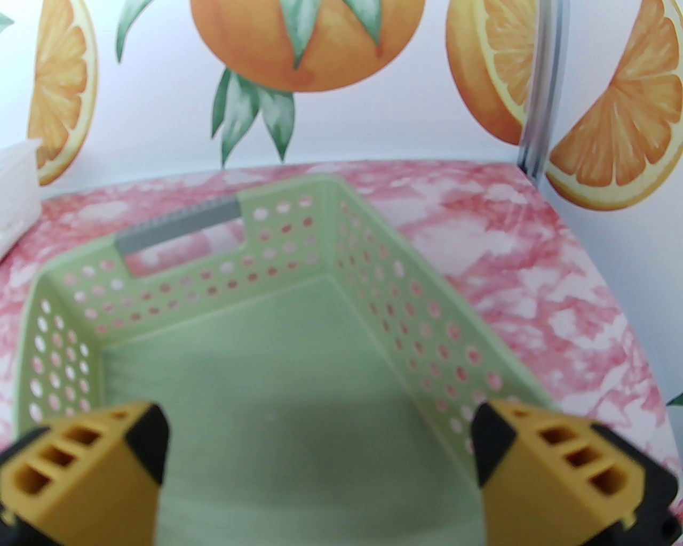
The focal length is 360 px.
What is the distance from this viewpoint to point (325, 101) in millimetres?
399

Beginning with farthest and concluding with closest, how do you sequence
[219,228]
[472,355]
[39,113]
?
[39,113]
[219,228]
[472,355]

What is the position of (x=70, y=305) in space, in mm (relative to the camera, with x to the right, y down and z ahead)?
(-159, 30, 181)

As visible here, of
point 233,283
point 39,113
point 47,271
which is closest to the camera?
point 47,271

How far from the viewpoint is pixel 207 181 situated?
1.300 feet

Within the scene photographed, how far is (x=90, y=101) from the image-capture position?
36.7cm

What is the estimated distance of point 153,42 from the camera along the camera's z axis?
0.330 meters

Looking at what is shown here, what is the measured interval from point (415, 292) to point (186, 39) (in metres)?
0.380

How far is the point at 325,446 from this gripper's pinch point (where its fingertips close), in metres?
0.097

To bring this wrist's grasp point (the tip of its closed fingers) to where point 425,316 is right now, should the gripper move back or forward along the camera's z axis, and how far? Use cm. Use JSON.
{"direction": "forward", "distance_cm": 7.2}

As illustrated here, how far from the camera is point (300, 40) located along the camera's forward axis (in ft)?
1.135

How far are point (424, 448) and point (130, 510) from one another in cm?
15.3

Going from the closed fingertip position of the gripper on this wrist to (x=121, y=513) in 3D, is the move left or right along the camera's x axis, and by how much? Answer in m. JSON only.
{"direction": "left", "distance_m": 0.052}

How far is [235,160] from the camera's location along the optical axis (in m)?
0.448

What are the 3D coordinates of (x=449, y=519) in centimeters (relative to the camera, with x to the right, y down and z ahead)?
(6.6, 13.3, 13.2)

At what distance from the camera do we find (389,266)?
0.182 metres

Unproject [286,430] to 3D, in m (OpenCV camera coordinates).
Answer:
(-0.019, 0.096, 0.180)

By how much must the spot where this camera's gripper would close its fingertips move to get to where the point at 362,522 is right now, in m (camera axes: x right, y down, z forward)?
(0.018, 0.083, 0.047)

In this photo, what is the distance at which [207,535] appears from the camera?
0.428 feet

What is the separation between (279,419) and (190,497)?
0.235 feet

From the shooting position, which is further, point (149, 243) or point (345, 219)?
point (345, 219)

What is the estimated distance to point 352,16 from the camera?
32.7 centimetres

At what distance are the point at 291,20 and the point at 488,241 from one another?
31.3 cm

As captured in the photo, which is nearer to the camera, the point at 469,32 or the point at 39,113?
the point at 469,32

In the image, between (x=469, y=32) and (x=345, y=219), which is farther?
(x=469, y=32)

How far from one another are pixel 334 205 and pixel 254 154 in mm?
265

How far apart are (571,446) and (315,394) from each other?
0.159m
